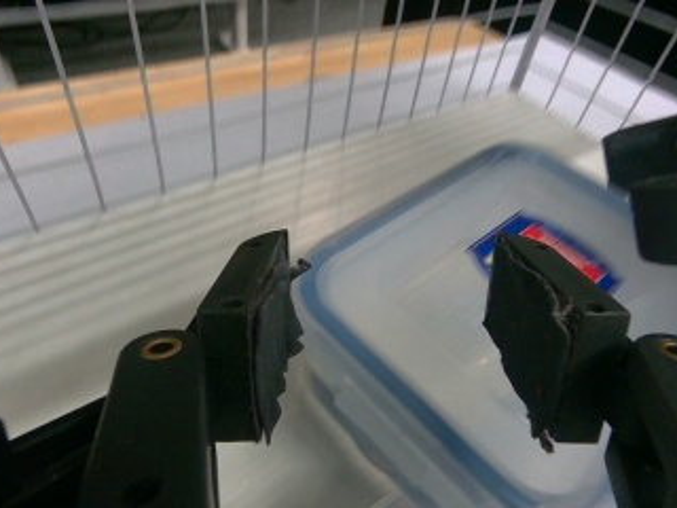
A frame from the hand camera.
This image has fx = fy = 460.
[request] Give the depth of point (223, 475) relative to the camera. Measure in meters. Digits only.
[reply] 0.131
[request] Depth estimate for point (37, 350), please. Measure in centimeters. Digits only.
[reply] 15.2
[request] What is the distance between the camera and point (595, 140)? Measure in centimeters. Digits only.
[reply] 28.0
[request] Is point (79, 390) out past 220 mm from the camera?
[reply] No.
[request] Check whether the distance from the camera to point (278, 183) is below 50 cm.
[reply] Yes.
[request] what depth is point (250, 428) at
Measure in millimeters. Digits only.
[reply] 84
